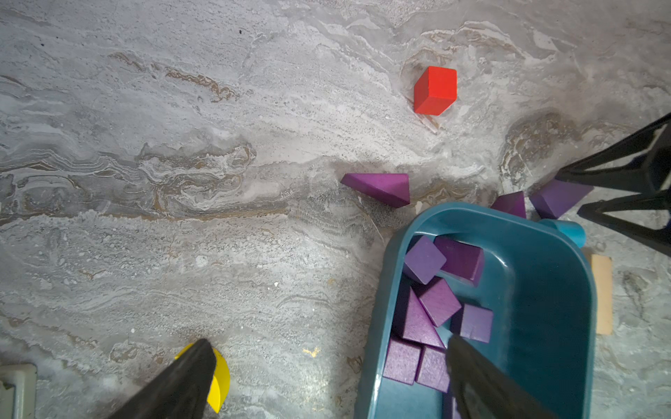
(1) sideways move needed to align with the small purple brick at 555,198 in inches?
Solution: 9.2 right
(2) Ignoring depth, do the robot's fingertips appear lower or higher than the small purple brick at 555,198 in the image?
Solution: lower
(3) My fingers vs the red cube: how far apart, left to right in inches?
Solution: 4.0 right
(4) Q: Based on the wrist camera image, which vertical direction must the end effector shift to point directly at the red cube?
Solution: up
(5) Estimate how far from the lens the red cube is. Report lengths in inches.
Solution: 8.7
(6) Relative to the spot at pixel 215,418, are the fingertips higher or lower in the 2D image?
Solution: higher
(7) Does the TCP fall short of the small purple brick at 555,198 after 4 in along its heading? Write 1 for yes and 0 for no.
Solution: 1
